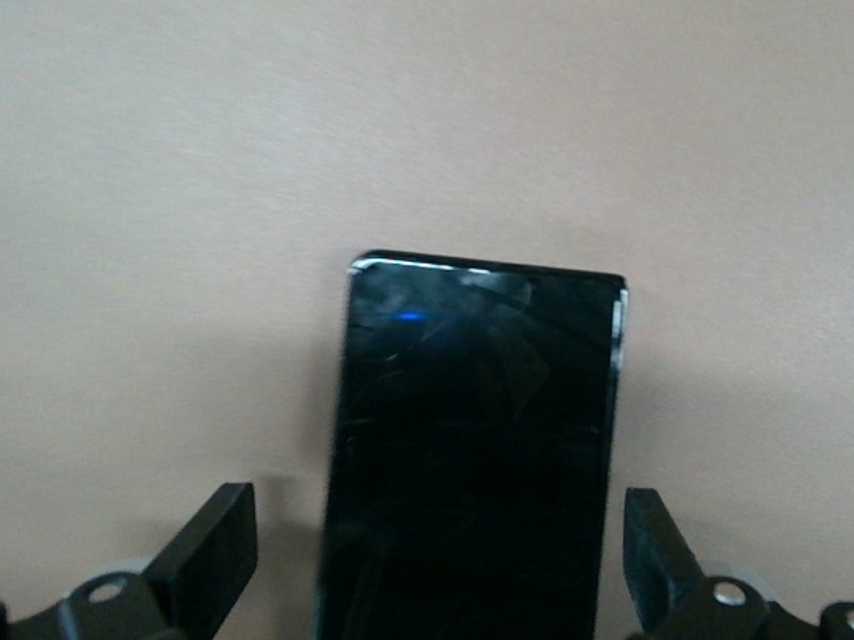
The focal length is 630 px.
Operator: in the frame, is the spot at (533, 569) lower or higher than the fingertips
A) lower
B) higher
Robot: A
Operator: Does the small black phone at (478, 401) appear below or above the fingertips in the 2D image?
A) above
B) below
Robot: A
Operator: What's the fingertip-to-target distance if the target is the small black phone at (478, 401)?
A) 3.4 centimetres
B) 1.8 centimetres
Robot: A
